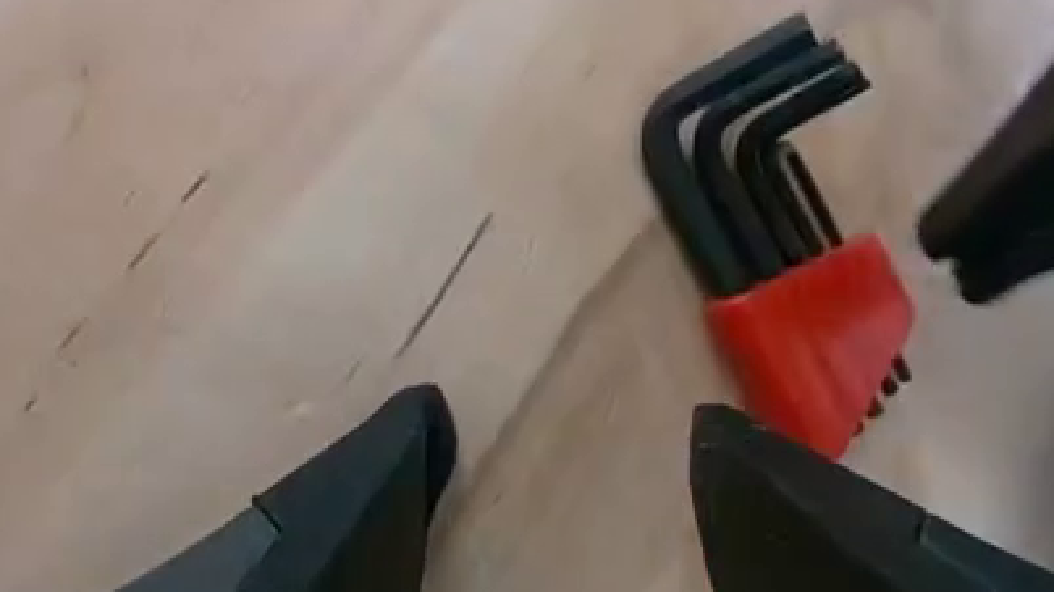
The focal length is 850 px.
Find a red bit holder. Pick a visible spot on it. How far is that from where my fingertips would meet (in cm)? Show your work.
Where the fingertips would meet: pixel (557, 440), depth ≈ 11.0 cm
Red bit holder: pixel (806, 310), depth ≈ 11.7 cm
Ahead = object depth − fingertip depth = 11.7 − 11.0 = 0.7 cm
Right of the fingertips ≈ 3.5 cm
Down from the fingertips ≈ -1.7 cm
Straight-line distance = √(ahead² + right² + down²) = √(0.7² + 3.5² + (-1.7)²) = 4.0 cm
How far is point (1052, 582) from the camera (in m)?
0.062
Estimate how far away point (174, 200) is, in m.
0.093
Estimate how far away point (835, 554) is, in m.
0.070
